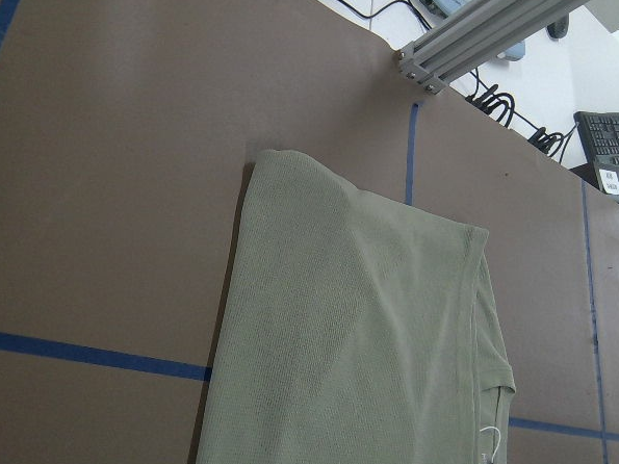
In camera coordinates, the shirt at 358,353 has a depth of 44.0 cm.
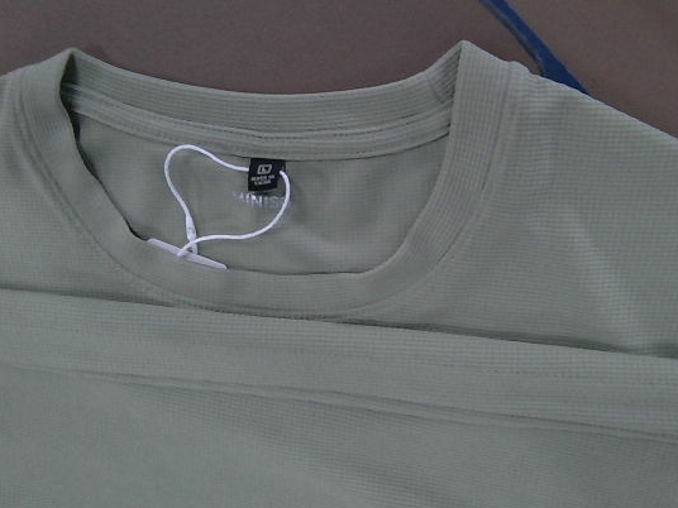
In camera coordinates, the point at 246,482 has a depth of 29.7 cm.
